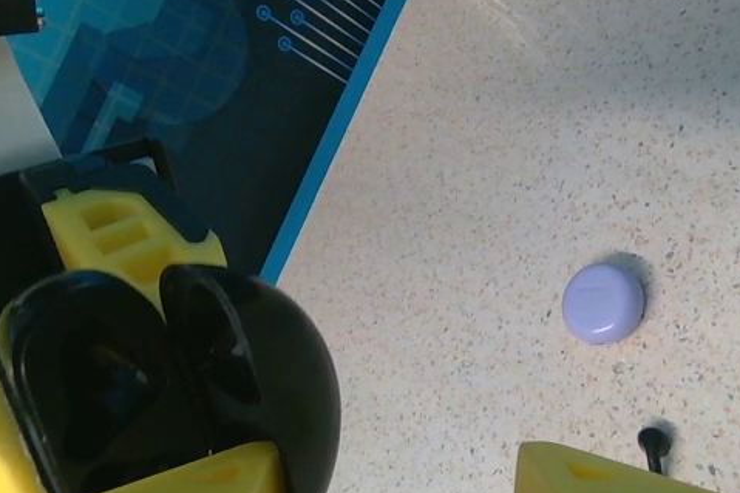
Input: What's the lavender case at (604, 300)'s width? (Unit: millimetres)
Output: 46 mm
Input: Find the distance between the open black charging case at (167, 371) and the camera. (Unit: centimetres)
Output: 9.2 cm
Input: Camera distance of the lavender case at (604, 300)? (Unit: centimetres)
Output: 34.7 cm
